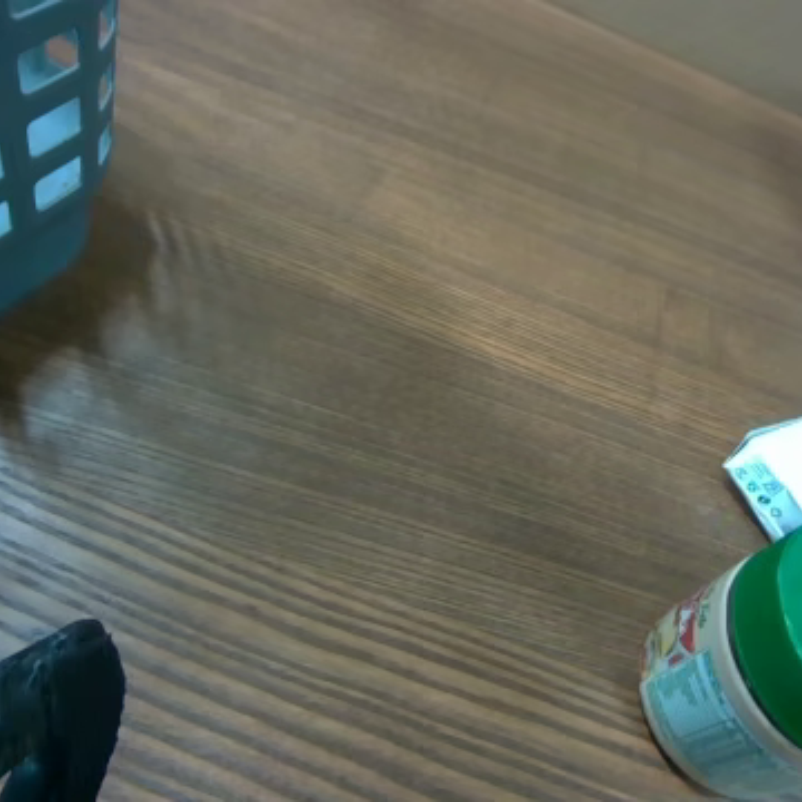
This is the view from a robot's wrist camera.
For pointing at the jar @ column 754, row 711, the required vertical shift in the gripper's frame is down.
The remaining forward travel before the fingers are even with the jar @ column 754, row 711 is 3 inches.
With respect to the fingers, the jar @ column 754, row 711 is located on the right.
